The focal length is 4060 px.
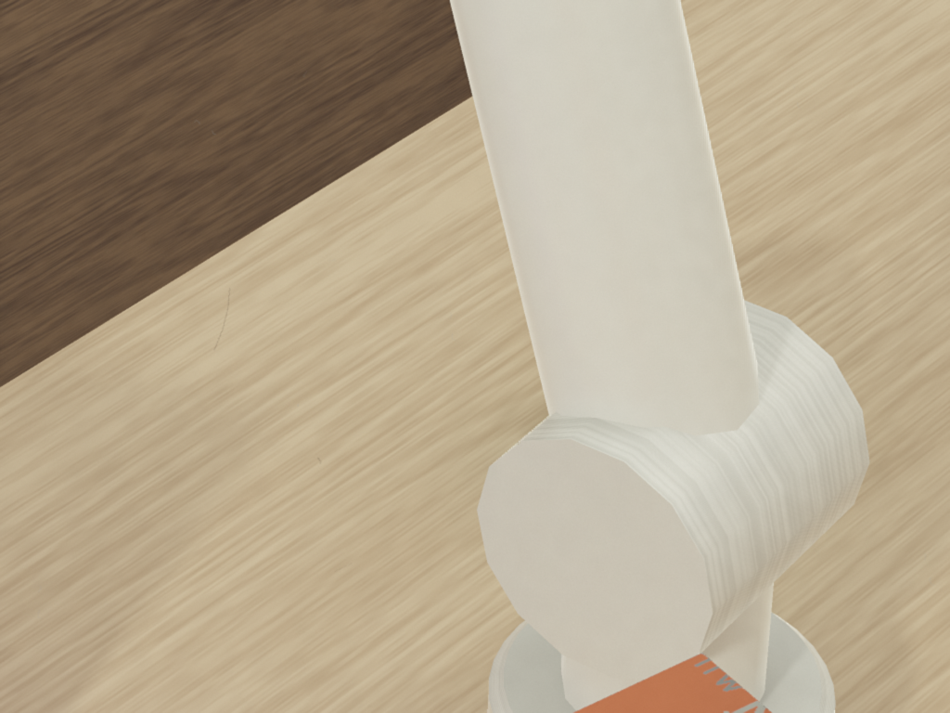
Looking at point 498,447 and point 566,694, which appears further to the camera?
point 498,447

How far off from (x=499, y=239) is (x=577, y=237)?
332mm

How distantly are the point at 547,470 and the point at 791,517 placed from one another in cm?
6.6

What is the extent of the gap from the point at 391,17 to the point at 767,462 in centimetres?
81.2

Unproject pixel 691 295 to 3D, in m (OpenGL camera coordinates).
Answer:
(0.054, 0.015, -1.015)

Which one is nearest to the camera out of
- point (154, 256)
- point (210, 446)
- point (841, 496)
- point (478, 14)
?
point (478, 14)

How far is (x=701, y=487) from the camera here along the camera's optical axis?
1019 millimetres

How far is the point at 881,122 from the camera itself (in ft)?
4.589

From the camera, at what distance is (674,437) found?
3.362ft

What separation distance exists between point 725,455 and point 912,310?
11.55 inches

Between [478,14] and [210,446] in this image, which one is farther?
[210,446]

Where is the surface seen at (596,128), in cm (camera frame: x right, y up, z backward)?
(3.0, 5.6, -99.0)

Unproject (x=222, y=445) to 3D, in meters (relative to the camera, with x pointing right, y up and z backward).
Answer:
(-0.077, -0.027, -1.242)

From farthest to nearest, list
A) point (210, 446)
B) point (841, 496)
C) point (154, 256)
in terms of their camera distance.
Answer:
point (154, 256)
point (210, 446)
point (841, 496)

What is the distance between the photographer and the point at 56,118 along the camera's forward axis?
166.3 centimetres

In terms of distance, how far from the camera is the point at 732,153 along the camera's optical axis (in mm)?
1380

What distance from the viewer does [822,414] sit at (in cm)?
105.5

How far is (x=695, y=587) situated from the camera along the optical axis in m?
1.020

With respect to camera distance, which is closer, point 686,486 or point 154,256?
point 686,486

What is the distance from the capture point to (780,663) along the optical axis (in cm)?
111.0

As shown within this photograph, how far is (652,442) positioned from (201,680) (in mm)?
192

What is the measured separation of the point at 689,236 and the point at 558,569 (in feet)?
0.321

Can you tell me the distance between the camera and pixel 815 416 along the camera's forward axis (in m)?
1.053
